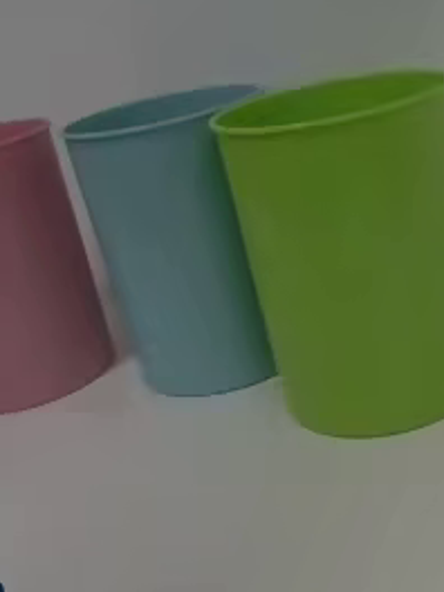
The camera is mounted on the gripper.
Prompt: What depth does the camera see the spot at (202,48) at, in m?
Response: Somewhere near 0.731 meters.

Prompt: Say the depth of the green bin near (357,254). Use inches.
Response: I'd say 20.7 inches.

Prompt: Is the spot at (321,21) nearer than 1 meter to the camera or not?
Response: yes

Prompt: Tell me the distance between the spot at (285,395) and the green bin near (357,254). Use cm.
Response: About 14.9 centimeters apart.

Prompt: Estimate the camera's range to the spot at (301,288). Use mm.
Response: The camera is 552 millimeters from the spot at (301,288).

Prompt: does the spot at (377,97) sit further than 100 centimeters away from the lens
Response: no

